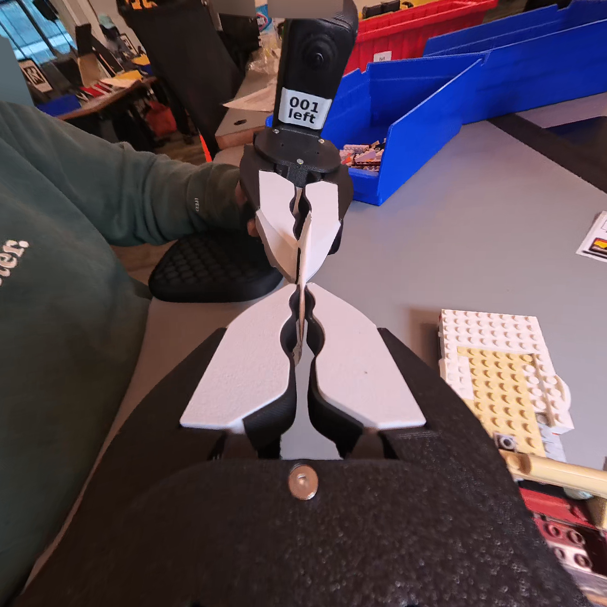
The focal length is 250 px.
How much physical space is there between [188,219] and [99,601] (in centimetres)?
37.2

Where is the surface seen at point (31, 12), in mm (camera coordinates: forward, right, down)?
(3975, -4246, -4542)

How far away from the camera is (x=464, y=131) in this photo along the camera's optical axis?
0.457m

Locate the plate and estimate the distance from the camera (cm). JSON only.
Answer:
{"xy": [305, 243], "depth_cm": 14.2}

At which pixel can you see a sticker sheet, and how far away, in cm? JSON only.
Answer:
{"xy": [596, 243], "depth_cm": 25.1}

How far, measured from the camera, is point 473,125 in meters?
0.464

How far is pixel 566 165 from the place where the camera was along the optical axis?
0.340m

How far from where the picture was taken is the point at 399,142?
30.8 cm

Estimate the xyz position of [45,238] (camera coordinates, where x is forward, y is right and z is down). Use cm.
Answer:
(22.5, -22.8, -5.7)

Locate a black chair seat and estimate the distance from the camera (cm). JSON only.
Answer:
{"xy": [210, 266], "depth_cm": 31.7}

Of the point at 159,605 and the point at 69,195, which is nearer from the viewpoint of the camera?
the point at 159,605

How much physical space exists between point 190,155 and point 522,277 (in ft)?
12.109

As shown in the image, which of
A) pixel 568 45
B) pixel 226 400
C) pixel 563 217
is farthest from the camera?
pixel 568 45

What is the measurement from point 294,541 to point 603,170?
20.09 inches

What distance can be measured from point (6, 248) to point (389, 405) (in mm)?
293

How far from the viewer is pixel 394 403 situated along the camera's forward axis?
0.069m

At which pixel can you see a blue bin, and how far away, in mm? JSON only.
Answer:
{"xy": [410, 131], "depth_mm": 317}

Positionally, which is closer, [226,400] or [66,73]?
[226,400]

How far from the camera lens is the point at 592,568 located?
0.113 m

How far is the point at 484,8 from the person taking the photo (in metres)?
0.524

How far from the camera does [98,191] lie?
31.5 centimetres
